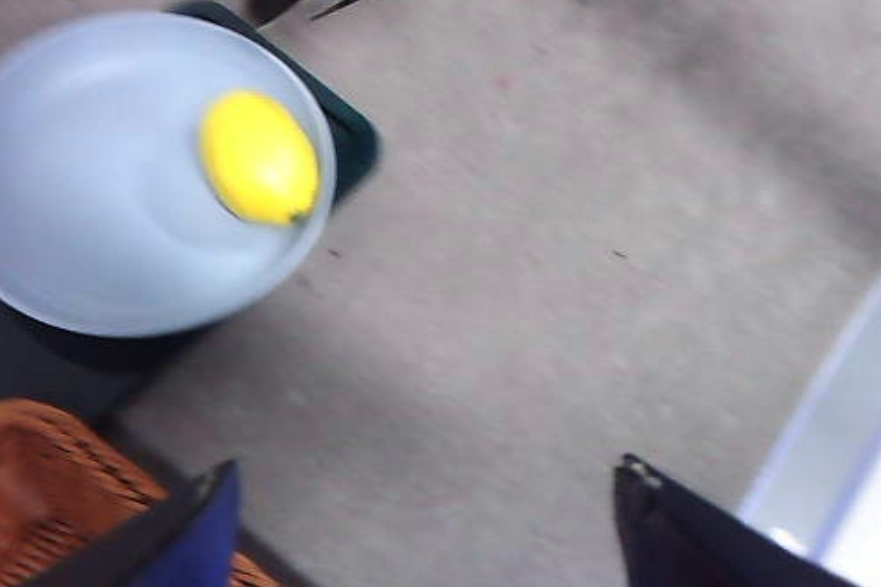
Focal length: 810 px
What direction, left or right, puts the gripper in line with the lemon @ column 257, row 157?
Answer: Easy: left.
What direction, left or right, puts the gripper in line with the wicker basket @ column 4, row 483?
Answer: Easy: left.
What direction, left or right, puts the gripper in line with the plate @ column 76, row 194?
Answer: Easy: left.
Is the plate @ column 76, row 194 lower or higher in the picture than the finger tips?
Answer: In the picture, the plate @ column 76, row 194 appears higher than the finger tips.
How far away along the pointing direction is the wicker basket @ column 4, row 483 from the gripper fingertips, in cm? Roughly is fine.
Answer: 21 cm more.
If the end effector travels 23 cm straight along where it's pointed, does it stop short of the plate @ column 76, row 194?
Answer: yes
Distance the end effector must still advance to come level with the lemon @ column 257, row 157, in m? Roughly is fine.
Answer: Roughly 0.31 m.
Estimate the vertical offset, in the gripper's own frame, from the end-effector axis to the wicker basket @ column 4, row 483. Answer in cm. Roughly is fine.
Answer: It's 13 cm down.
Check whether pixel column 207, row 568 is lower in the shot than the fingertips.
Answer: Yes.
